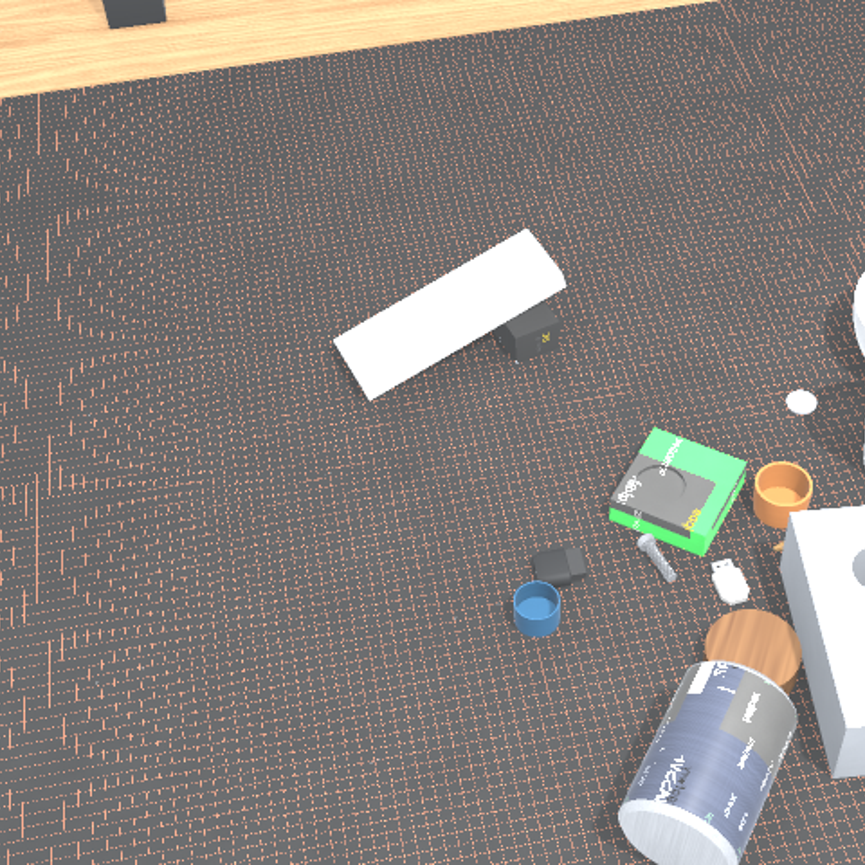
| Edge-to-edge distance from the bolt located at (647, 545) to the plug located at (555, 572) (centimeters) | 4 centimeters |
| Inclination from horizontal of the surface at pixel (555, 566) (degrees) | 1° |
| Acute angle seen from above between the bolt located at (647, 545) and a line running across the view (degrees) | 65° |
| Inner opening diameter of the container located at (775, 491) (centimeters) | 4 centimeters |
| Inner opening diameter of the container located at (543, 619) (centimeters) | 3 centimeters |
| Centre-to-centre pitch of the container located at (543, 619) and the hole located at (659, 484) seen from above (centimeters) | 13 centimeters |
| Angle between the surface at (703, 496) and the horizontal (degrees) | 0° |
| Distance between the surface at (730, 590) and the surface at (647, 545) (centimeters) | 7 centimeters |
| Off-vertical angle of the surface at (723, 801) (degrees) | 59° |
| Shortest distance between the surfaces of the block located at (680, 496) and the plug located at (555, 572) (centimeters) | 4 centimeters |
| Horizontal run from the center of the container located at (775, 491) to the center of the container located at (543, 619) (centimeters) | 19 centimeters |
